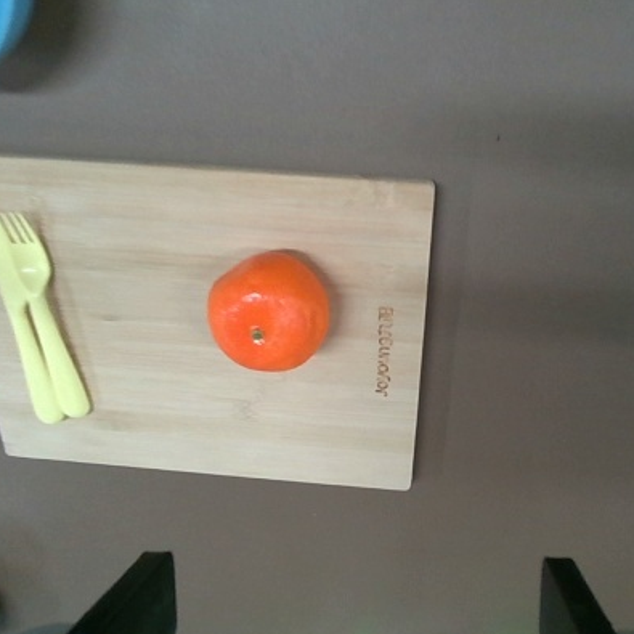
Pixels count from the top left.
Which side of the gripper, from the camera's view, would a correct description put the orange seen at <270, 302> on, left or right?
Options: right | left

left

If this photo were flipped top to bottom, which half would the part of the matt wooden board seen at <142, 238> appear in, right or left?
Options: left | right

left

